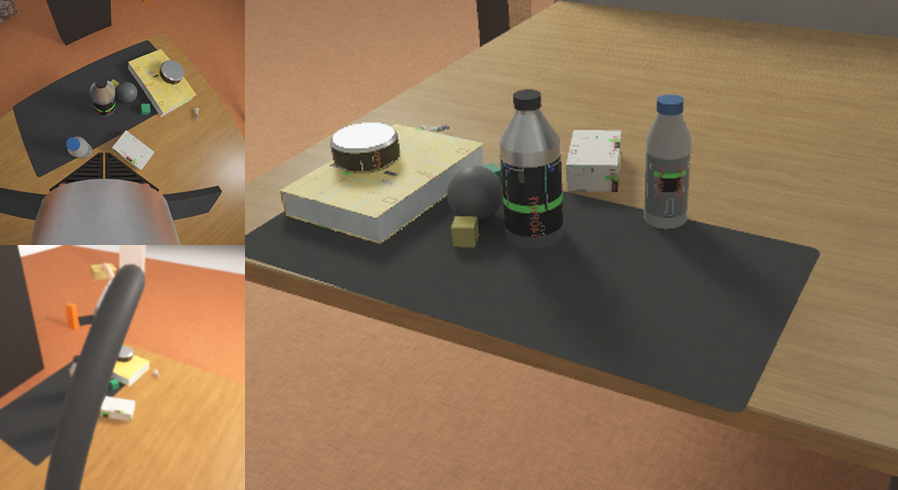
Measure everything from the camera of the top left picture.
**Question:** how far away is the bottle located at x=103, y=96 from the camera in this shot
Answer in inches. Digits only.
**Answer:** 15.8

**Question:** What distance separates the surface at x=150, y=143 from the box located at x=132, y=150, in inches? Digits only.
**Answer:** 3.0

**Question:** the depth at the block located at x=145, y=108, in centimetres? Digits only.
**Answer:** 51.5

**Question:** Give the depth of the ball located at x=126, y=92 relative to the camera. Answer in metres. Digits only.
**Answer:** 0.488

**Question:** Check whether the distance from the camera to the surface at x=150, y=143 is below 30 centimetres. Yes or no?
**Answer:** No.

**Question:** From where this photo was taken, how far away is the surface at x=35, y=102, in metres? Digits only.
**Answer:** 0.531

